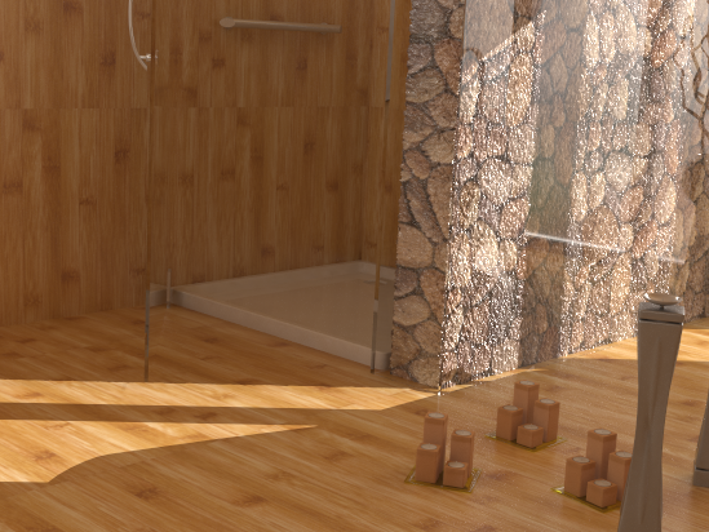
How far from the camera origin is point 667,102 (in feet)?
11.8

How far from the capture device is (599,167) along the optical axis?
337 cm

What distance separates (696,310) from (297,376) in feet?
5.22

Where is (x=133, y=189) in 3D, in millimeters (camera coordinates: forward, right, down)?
(3706, -719, -250)

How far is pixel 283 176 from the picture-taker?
13.7 ft

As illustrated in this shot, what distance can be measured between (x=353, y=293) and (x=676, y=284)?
1.10 meters

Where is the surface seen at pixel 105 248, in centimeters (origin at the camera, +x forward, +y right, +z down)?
(367, -80, -6)

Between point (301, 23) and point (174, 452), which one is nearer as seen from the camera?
point (174, 452)

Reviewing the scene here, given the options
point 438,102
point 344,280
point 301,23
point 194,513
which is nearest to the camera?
point 194,513

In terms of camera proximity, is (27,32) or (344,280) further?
(344,280)

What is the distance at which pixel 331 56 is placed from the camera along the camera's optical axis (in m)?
4.24

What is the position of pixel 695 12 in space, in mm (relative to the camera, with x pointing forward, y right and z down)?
(3622, 1073, -800)

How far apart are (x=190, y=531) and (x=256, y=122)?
2174 millimetres

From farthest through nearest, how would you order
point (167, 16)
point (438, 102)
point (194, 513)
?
1. point (167, 16)
2. point (438, 102)
3. point (194, 513)

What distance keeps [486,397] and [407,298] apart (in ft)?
1.08

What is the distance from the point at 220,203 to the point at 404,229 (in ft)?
3.71

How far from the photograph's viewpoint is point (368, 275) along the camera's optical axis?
14.5 feet

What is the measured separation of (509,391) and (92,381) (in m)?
1.10

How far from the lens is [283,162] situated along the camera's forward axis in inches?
164

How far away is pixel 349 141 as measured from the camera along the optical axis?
4392 millimetres

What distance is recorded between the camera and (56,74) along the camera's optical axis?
3.43 m

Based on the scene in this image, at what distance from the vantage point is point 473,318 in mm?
3051

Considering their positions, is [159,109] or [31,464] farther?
[159,109]
